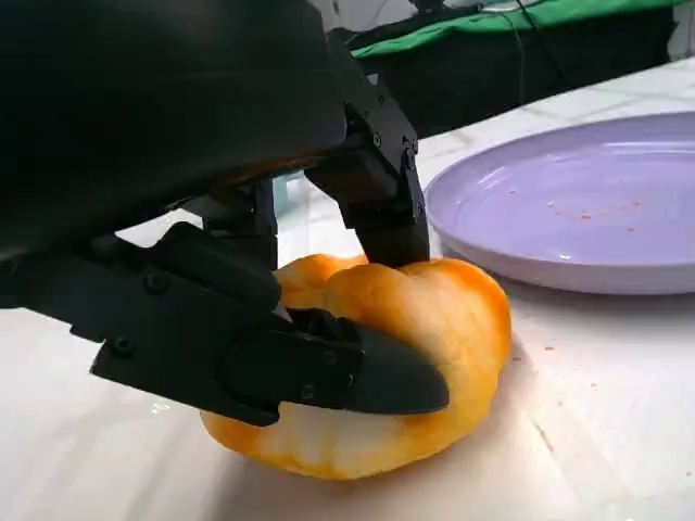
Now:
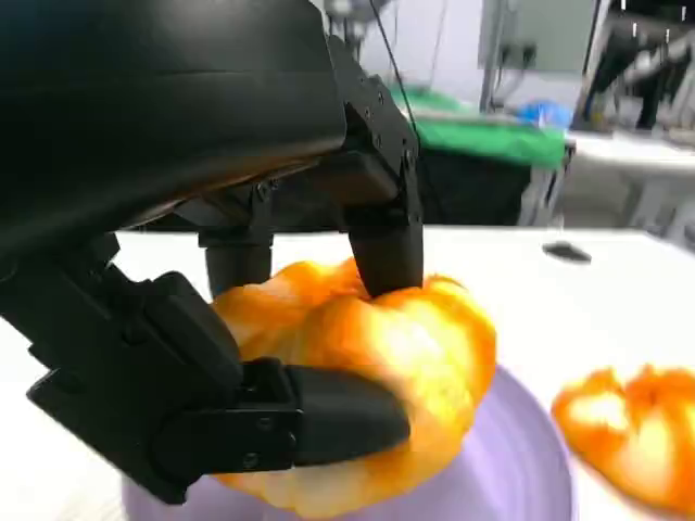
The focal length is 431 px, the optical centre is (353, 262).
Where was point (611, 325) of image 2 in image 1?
out of view
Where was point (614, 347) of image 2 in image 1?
out of view
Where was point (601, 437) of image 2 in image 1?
out of view
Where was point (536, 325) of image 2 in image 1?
out of view
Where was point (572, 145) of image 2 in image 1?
out of view
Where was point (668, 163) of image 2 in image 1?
out of view
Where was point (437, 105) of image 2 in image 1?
out of view
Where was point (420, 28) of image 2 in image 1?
out of view
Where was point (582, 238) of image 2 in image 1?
out of view
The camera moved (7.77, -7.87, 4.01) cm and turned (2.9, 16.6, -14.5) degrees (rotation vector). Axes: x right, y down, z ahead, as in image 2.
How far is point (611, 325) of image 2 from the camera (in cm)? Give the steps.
Same point in image 1: out of view, so can't triangulate
Estimated depth ≈ 37.8 cm
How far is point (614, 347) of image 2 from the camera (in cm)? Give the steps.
Same point in image 1: out of view, so can't triangulate
Estimated depth ≈ 34.1 cm
